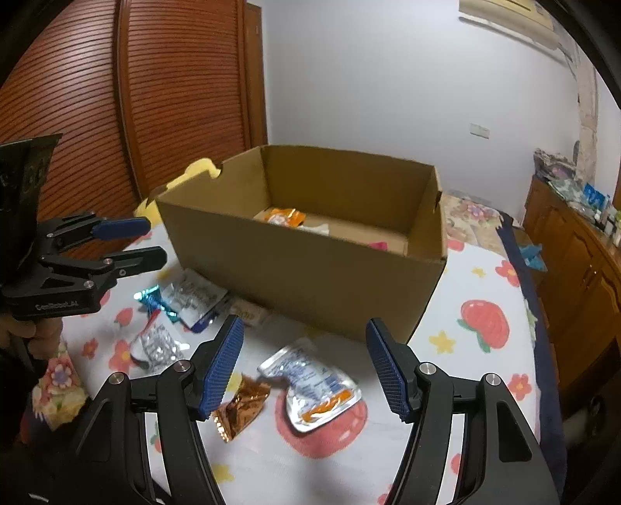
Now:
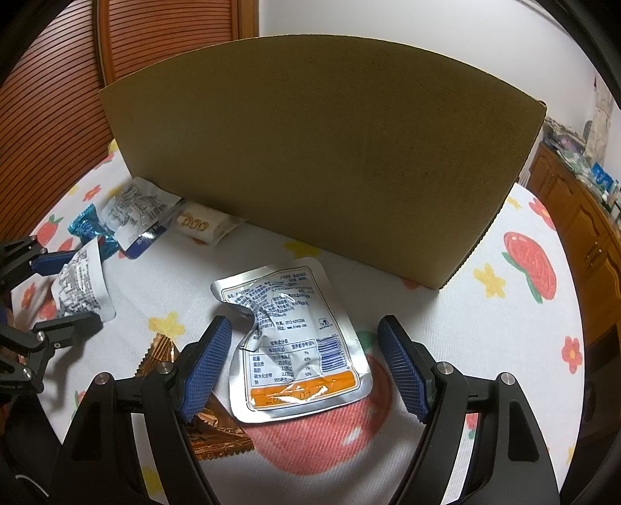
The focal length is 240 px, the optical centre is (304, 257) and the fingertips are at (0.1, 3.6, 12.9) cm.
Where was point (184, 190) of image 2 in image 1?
[228, 285]
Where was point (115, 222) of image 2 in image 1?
[177, 304]
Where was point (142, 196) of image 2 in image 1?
[197, 287]
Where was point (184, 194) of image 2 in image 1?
[228, 288]
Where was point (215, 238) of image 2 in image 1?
[259, 324]
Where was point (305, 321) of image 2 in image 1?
[314, 372]
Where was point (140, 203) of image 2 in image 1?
[198, 293]
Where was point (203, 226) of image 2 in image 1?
[250, 316]
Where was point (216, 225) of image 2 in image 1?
[259, 315]
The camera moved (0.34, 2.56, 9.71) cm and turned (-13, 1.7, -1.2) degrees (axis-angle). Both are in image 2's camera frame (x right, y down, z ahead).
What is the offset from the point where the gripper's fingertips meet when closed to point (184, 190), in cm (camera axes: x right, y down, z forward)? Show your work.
In image 1: (228, 285)
Lens distortion: too large to triangulate
Estimated depth ~ 17.0 cm
Right of the camera ~ -9.6 cm
Down from the camera ~ -5.3 cm
Offset = (right, down, depth) - fingertips = (-9.6, -5.3, 17.0) - (0.1, 3.6, 12.9) = (-9.7, -8.9, 4.1) cm
Between the fingers? no
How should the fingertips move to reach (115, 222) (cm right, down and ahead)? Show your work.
In image 1: (177, 304)
Lens distortion: too large to triangulate
Estimated depth ~ 15.9 cm
Right of the camera ~ -16.4 cm
Down from the camera ~ -3.0 cm
Offset = (right, down, depth) - fingertips = (-16.4, -3.0, 15.9) - (0.1, 3.6, 12.9) = (-16.5, -6.6, 3.0) cm
Between the fingers? no
